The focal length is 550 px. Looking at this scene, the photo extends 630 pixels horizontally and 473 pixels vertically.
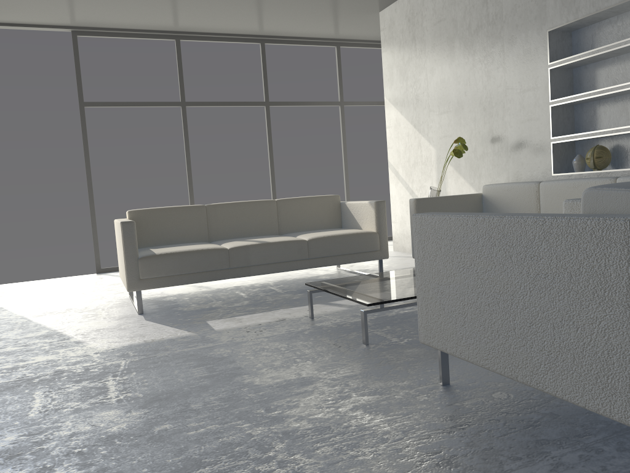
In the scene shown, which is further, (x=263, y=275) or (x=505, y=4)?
(x=263, y=275)

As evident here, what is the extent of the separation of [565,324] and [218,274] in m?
2.64

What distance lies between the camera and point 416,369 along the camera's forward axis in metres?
2.04

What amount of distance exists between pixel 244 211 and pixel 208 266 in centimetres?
81

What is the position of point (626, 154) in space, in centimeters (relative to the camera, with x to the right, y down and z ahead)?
(200, -53, 350)

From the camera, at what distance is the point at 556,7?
363cm

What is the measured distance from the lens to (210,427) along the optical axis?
5.45 ft

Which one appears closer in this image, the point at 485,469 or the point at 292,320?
the point at 485,469

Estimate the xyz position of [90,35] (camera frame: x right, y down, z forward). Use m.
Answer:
(-2.29, -2.04, 5.55)

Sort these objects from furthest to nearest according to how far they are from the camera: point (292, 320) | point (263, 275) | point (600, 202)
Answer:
point (263, 275), point (292, 320), point (600, 202)

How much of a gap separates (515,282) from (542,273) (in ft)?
0.32

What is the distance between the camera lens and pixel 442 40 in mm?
4765

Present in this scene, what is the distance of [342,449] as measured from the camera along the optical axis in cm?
146

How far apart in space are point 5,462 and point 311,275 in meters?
3.15

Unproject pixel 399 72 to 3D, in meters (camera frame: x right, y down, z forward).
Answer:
(0.84, -1.63, 5.44)

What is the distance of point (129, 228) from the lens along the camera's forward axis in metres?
3.38

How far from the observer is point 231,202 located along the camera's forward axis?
4228mm

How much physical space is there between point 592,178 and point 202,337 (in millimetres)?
2419

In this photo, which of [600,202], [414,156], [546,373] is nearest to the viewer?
[600,202]

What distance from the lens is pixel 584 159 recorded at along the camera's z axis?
3.69m

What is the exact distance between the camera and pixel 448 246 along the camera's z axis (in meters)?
1.64

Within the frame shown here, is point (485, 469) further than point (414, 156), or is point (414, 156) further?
point (414, 156)

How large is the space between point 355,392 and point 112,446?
30.8 inches
